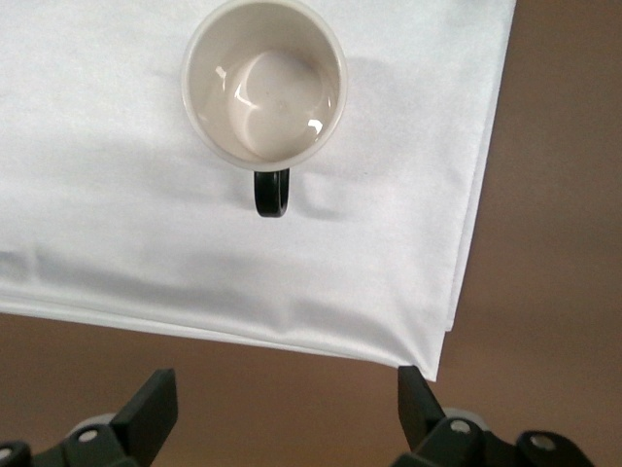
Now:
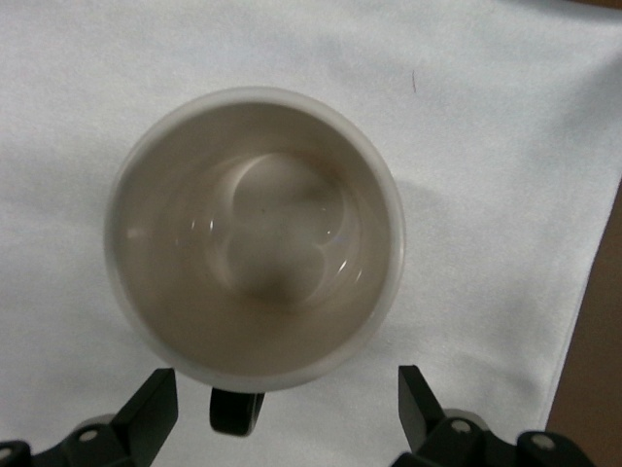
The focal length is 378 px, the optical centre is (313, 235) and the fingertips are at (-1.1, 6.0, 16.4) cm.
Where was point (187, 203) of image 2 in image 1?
[218, 89]
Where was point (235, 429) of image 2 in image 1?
[271, 209]
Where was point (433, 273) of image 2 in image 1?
[388, 119]
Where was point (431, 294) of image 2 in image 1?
[389, 134]
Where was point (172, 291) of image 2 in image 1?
[220, 139]
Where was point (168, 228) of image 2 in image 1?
[211, 103]
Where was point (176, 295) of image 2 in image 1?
[223, 142]
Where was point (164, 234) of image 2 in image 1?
[209, 107]
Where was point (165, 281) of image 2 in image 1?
[216, 134]
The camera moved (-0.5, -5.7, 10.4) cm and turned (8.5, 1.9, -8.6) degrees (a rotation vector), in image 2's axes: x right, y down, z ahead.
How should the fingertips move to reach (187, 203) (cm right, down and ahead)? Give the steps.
In image 1: (218, 89)
Lens distortion: small
Corrected for the turn = (218, 89) rotated by (-8.5, -1.9, 8.6) degrees = (227, 137)
Shift in y = 137 - 203 = -66 px
Pixels from centre = 137 - 235 = -98 px
Depth = (focal length × move down - pixels from centre × move ahead) / shift = (378 × (-5.7) - (-98) × 10.4) / (-66) = (-2154.6 - (-1019.2)) / (-66) = -1135.4 / (-66) = 17.2 cm
Right of the camera = (x - centre x) × depth / focal length = (187 - 313) × 17.2 / 378 = -5.7 cm
Down from the camera = (y - centre y) × depth / focal length = (203 - 235) × 17.2 / 378 = -1.5 cm
From the fingertips = (right, down, depth) - fingertips = (-5.7, -1.5, 17.2) - (-1.1, 6.0, 16.4) = (-4.6, -7.5, 0.8) cm
Would closing now pinch that exact spot? no
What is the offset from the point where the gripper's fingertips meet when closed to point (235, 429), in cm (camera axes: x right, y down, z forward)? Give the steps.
In image 1: (271, 209)
Lens distortion: small
Corrected for the turn = (271, 209) rotated by (-8.5, -1.9, 8.6) degrees = (258, 258)
Shift in y = 258 - 429 = -171 px
Pixels from centre = 258 - 235 = 23 px
Depth = (focal length × move down - pixels from centre × move ahead) / shift = (378 × (-5.7) - 23 × 10.4) / (-171) = (-2154.6 - 239.2) / (-171) = -2393.8 / (-171) = 14.0 cm
Right of the camera = (x - centre x) × depth / focal length = (235 - 313) × 14.0 / 378 = -2.9 cm
Down from the camera = (y - centre y) × depth / focal length = (429 - 235) × 14.0 / 378 = 7.2 cm
From the fingertips = (right, down, depth) - fingertips = (-2.9, 7.2, 14.0) - (-1.1, 6.0, 16.4) = (-1.8, 1.2, -2.4) cm
Would closing now pinch that exact spot? maybe
